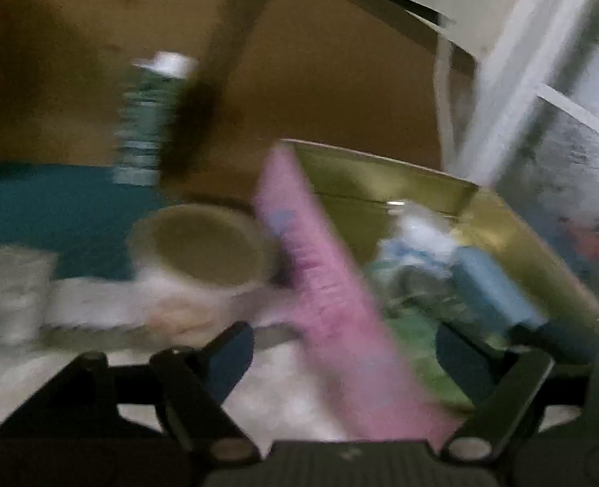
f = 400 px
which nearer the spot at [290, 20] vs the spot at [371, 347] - the spot at [371, 347]
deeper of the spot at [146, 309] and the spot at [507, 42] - the spot at [507, 42]
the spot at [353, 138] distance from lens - 19 inches
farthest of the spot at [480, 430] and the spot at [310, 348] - the spot at [310, 348]
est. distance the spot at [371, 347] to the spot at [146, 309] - 5 inches
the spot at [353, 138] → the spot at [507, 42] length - 12 inches
